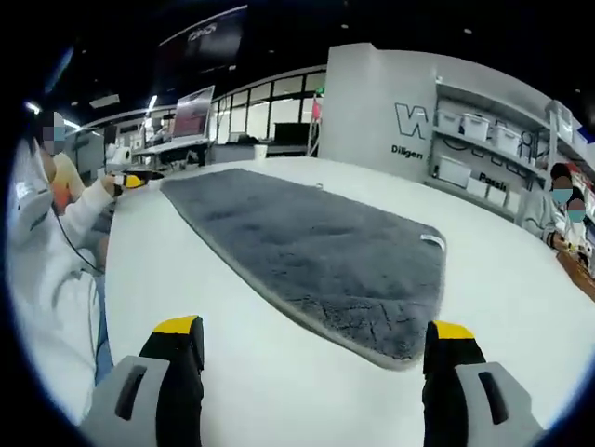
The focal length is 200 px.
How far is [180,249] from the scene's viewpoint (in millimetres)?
222

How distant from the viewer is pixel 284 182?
0.54 m

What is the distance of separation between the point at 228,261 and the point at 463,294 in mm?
292

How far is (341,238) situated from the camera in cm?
26.6

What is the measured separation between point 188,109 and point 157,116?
6613mm

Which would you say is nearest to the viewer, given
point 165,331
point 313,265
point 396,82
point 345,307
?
point 165,331

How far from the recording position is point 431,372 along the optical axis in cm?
5.8

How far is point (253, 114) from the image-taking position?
452.3cm

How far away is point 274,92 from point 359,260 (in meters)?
5.07

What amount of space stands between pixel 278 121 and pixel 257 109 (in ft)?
3.21

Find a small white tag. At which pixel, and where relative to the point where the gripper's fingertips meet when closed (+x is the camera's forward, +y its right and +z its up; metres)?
[433,239], offset (0.170, 0.211, 0.043)

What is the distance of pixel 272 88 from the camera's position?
383.4 cm

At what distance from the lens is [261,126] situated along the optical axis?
14.650 feet

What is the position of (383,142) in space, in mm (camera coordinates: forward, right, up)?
(2426, 1069, 1278)

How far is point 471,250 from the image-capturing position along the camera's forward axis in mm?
292

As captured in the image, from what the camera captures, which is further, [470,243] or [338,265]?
[470,243]

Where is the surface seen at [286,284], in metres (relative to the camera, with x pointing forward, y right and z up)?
(0.181, -0.020, -0.049)

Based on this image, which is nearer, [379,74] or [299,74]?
[379,74]
